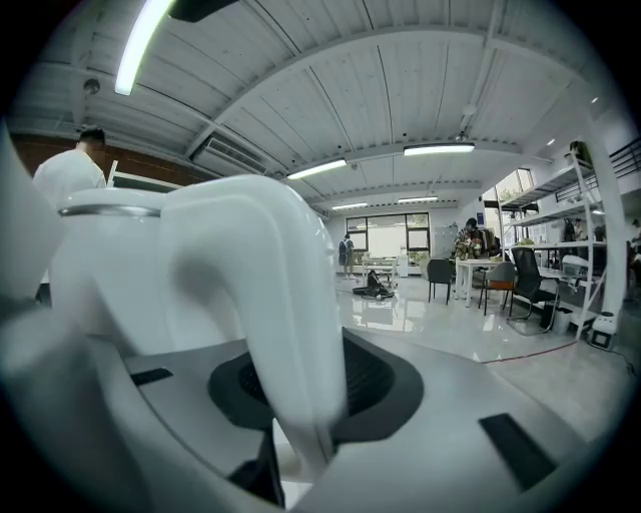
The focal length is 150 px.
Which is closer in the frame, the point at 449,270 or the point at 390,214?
the point at 449,270

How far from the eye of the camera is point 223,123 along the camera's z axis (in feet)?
5.510

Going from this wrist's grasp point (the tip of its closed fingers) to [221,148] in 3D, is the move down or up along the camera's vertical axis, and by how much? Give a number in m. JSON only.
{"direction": "up", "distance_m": 1.756}

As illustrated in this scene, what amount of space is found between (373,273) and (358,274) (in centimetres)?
177.7

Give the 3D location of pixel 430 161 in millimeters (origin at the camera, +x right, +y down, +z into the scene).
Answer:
(2438, -1987, 2586)

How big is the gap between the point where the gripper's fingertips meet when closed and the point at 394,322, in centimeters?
227.5

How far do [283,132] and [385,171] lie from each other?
2.514 meters

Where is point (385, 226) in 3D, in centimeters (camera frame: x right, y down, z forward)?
(230.0, -89.0, 497.0)

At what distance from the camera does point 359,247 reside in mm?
5332

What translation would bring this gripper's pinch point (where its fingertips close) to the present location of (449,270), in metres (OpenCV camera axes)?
(2.161, 0.234, 1.941)

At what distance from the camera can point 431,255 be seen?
4.618 metres

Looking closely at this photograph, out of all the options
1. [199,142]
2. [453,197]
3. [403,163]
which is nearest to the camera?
[199,142]

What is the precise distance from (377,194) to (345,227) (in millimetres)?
1635

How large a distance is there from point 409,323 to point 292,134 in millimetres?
3410

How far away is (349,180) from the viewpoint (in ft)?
12.936

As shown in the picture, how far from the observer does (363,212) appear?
519.0 cm

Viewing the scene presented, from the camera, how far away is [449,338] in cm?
126.7

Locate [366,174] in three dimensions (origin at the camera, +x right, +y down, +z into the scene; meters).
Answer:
(1.218, -1.997, 3.558)

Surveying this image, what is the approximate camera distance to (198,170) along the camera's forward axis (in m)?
2.219

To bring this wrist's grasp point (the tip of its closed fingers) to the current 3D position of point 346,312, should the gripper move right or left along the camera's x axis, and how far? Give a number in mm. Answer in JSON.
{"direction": "right", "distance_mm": 460}

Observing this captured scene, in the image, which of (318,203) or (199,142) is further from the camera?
(318,203)

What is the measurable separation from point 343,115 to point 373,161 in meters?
1.443

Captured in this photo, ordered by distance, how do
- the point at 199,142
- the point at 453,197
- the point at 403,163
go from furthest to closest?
the point at 453,197, the point at 403,163, the point at 199,142

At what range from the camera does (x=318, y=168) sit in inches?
104.38

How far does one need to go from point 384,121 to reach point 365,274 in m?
3.402

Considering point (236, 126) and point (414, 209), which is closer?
point (236, 126)

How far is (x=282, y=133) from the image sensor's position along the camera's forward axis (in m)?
2.118
